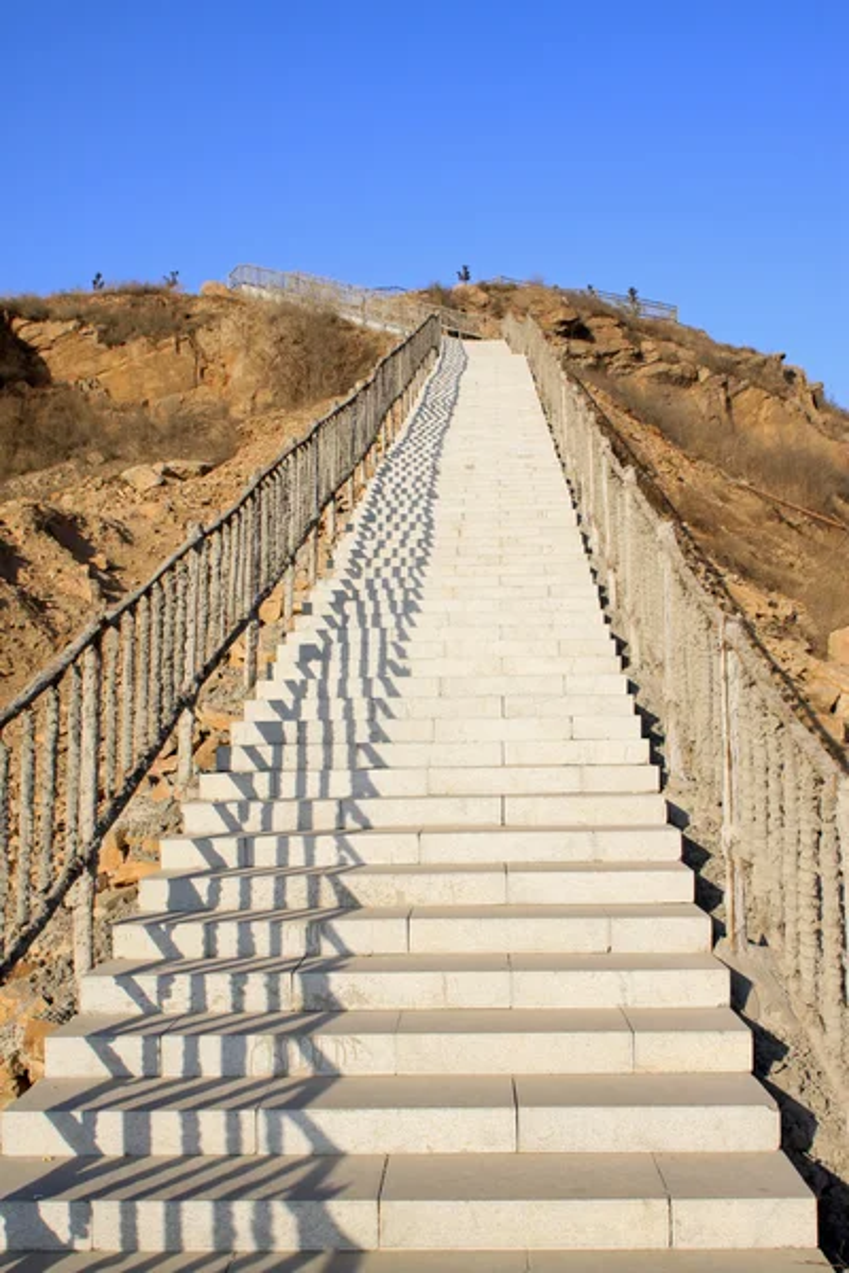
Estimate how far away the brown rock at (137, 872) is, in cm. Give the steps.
Edge pixels: (111, 885), (157, 860)
Real span ≈ 28.0 cm
Span in pixels = √((157 - 111)² + (885 - 860)²) = 52 px
Focal length ≈ 1090 px
Distance from the camera = focal length × real span / span in pixels = 1090 × 28.0 / 52 = 586.9 cm
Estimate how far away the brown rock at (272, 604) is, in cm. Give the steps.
Edge pixels: (275, 587), (271, 624)
Real span ≈ 36.5 cm
Span in pixels = √((275 - 271)² + (624 - 587)²) = 37 px
Distance from the camera = focal length × real span / span in pixels = 1090 × 36.5 / 37 = 1075.3 cm
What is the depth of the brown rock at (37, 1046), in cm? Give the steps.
Edge pixels: (49, 1020), (31, 1081)
Real span ≈ 27.6 cm
Span in pixels = √((49 - 31)² + (1081 - 1020)²) = 64 px
Distance from the camera = focal length × real span / span in pixels = 1090 × 27.6 / 64 = 470.1 cm
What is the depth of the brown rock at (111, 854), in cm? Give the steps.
Edge pixels: (120, 832), (108, 876)
Real span ≈ 25.5 cm
Span in pixels = √((120 - 108)² + (876 - 832)²) = 46 px
Distance from the camera = focal length × real span / span in pixels = 1090 × 25.5 / 46 = 604.2 cm
